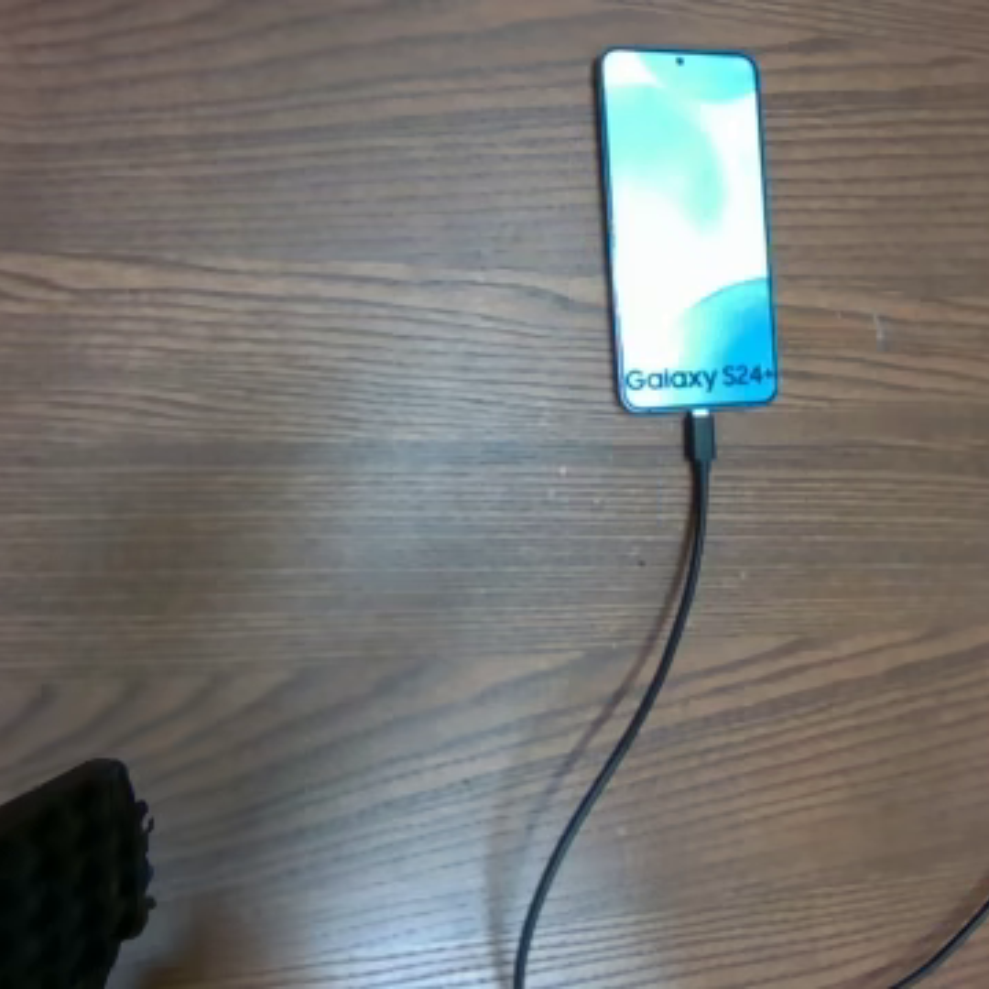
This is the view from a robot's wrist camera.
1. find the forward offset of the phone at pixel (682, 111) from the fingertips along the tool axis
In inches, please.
14.0 in
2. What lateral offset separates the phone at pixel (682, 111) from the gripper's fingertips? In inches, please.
right by 1.9 in
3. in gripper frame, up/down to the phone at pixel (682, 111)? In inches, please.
up by 2.0 in
